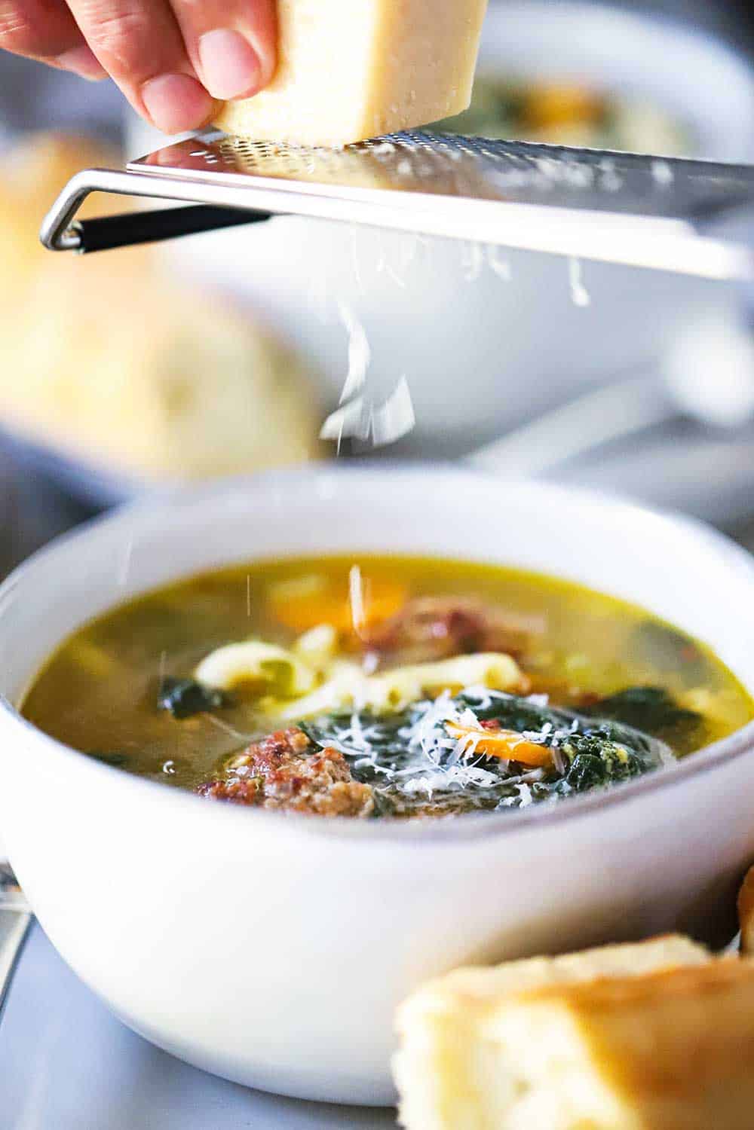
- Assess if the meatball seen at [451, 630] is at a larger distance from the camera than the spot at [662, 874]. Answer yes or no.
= yes
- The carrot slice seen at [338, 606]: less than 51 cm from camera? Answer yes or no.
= yes
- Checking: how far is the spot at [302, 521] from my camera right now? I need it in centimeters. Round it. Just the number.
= 37
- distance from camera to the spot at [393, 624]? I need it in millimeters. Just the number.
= 359
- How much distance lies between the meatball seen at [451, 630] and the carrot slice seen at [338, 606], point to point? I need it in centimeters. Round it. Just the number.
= 2
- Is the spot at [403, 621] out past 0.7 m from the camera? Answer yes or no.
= no
